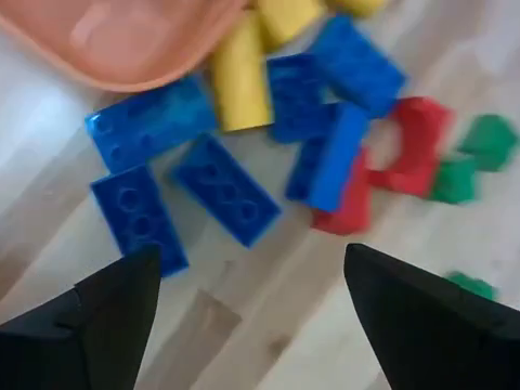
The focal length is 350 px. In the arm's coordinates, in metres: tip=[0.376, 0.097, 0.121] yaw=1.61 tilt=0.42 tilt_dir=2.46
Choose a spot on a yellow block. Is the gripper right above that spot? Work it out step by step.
Yellow block: at (237, 60)
Going straight down, the gripper lands at: (184, 222)
Offset right in the image ~ 0.020 m
Offset up in the image ~ 0.087 m
Image right, in the arm's axes = (cos(yaw), sin(yaw)) = (cos(1.61), sin(1.61)) = (-0.039, 0.999)
Image up, in the arm's axes = (-sin(yaw), cos(yaw)) = (-0.999, -0.039)
Move = offset right * image right + offset up * image up = 0.020 * (-0.039, 0.999) + 0.087 * (-0.999, -0.039) = (-0.088, 0.017) m
New position = tip + move = (0.376, 0.097) + (-0.088, 0.017) = (0.288, 0.114) m
Length of the move = sqrt((-0.088)**2 + 0.017**2) = 0.090 m
Lined up (within 0.02 m)? 0.090 >= 0.02, so no
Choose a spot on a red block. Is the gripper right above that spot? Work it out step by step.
Red block: at (423, 117)
Going straight down, the gripper lands at: (184, 222)
Offset right in the image ~ 0.150 m
Offset up in the image ~ 0.066 m
Image right, in the arm's axes = (cos(yaw), sin(yaw)) = (cos(1.61), sin(1.61)) = (-0.039, 0.999)
Image up, in the arm's axes = (-sin(yaw), cos(yaw)) = (-0.999, -0.039)
Move = offset right * image right + offset up * image up = 0.150 * (-0.039, 0.999) + 0.066 * (-0.999, -0.039) = (-0.072, 0.147) m
New position = tip + move = (0.376, 0.097) + (-0.072, 0.147) = (0.304, 0.244) m
Length of the move = sqrt((-0.072)**2 + 0.147**2) = 0.164 m
Lined up (within 0.02 m)? 0.164 >= 0.02, so no
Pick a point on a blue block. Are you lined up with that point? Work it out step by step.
Blue block: at (210, 174)
Going straight down, the gripper lands at: (184, 222)
Offset right in the image ~ 0.010 m
Offset up in the image ~ 0.029 m
Image right, in the arm's axes = (cos(yaw), sin(yaw)) = (cos(1.61), sin(1.61)) = (-0.039, 0.999)
Image up, in the arm's axes = (-sin(yaw), cos(yaw)) = (-0.999, -0.039)
Move = offset right * image right + offset up * image up = 0.010 * (-0.039, 0.999) + 0.029 * (-0.999, -0.039) = (-0.029, 0.009) m
New position = tip + move = (0.376, 0.097) + (-0.029, 0.009) = (0.347, 0.106) m
Length of the move = sqrt((-0.029)**2 + 0.009**2) = 0.030 m
Lined up (within 0.02 m)? 0.030 >= 0.02, so no
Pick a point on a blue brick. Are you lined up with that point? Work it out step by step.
Blue brick: at (163, 117)
Going straight down, the gripper lands at: (184, 222)
Offset right in the image ~ -0.017 m
Offset up in the image ~ 0.058 m
Image right, in the arm's axes = (cos(yaw), sin(yaw)) = (cos(1.61), sin(1.61)) = (-0.039, 0.999)
Image up, in the arm's axes = (-sin(yaw), cos(yaw)) = (-0.999, -0.039)
Move = offset right * image right + offset up * image up = -0.017 * (-0.039, 0.999) + 0.058 * (-0.999, -0.039) = (-0.057, -0.019) m
New position = tip + move = (0.376, 0.097) + (-0.057, -0.019) = (0.319, 0.078) m
Length of the move = sqrt((-0.057)**2 + (-0.019)**2) = 0.060 m
Lined up (within 0.02 m)? 0.060 >= 0.02, so no
